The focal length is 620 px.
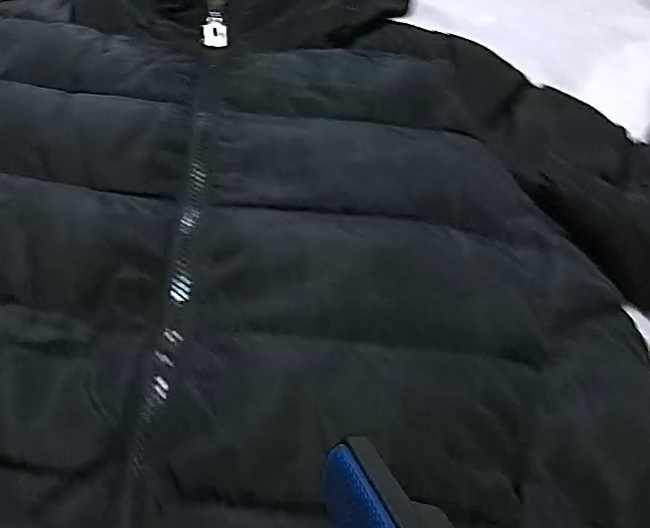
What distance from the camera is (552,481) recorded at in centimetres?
22.9

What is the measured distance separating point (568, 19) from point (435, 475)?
1.820 feet

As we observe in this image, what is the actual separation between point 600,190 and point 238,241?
22.4cm

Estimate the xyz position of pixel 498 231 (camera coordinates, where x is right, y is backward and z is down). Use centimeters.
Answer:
(9.6, -32.4, -1.8)

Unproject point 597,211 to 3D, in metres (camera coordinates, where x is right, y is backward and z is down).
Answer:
(0.165, -0.337, -0.031)

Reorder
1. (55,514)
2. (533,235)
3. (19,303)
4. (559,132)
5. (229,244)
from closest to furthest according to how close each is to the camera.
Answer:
(55,514) < (19,303) < (229,244) < (533,235) < (559,132)

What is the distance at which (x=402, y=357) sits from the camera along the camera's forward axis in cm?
25.2

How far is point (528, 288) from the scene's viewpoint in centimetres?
29.9

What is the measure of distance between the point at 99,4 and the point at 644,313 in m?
0.413

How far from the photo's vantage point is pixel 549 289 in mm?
303

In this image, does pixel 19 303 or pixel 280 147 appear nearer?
pixel 19 303

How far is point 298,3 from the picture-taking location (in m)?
0.418

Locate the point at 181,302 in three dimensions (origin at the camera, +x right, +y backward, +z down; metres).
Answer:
(-0.061, -0.255, 0.016)

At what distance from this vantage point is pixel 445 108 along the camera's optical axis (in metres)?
0.387

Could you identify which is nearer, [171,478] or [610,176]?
[171,478]

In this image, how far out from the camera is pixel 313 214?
0.304 metres

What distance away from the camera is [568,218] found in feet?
1.126

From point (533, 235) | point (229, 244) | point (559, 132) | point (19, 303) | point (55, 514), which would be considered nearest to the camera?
point (55, 514)

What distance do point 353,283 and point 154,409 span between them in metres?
0.107

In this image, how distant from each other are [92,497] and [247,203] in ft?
0.539

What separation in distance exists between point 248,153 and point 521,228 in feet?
0.515

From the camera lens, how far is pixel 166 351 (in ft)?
0.770

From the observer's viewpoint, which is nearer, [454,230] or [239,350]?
[239,350]
